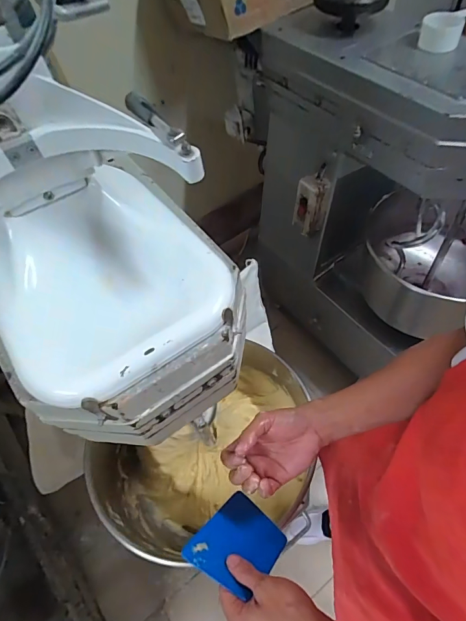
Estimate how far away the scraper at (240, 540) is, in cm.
44.8
